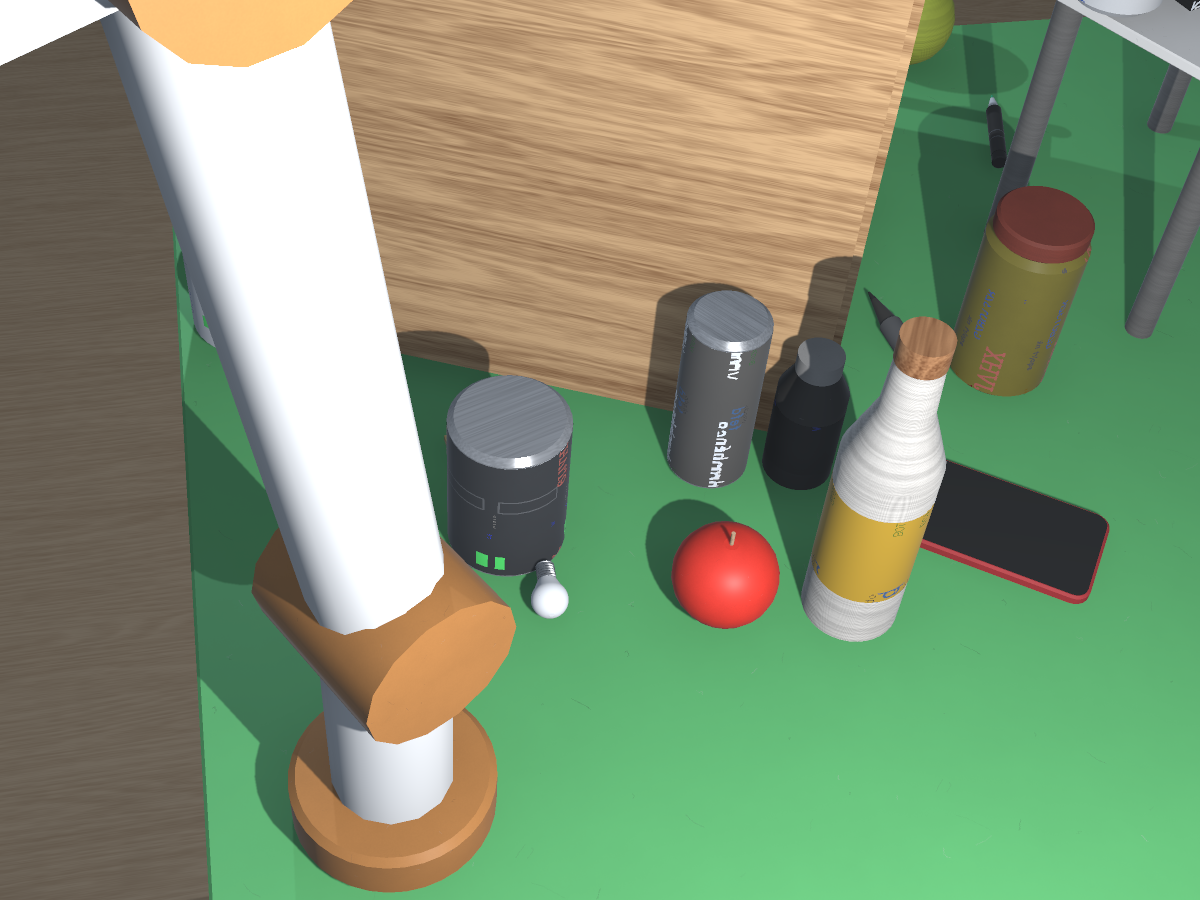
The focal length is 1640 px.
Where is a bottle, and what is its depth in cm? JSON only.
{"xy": [882, 492], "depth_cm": 89.7}
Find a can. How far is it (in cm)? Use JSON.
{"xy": [718, 387], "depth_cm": 99.8}
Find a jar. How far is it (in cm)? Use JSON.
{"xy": [1021, 289], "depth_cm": 106.8}
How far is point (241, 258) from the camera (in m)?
0.533
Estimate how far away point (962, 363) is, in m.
1.140
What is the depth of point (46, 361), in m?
2.356
